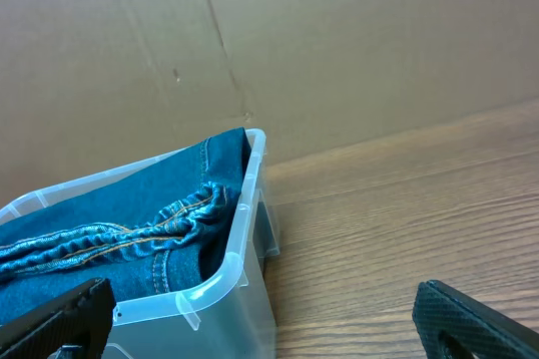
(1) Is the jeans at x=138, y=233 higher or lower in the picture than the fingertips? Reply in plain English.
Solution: The jeans at x=138, y=233 is higher in the picture.
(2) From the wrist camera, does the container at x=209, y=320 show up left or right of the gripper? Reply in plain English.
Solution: The container at x=209, y=320 lies to the gripper's left.
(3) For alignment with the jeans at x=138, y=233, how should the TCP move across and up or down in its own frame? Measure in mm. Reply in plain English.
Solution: Aligning the claw with the jeans at x=138, y=233 in the gripper's frame takes 96 mm left and 70 mm down.
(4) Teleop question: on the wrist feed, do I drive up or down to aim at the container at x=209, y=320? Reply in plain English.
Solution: The gripper, to aim squarely at the container at x=209, y=320, must move in the image down.
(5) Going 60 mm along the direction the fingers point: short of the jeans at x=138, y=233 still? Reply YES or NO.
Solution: YES
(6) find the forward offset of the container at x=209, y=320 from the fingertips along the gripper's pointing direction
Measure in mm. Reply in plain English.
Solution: The along-axis distance from the fingertips to the container at x=209, y=320 works out to 74 mm.
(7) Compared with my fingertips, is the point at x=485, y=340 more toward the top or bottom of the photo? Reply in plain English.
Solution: The point at x=485, y=340 is nearer the bottom of the photo than the fingertips.
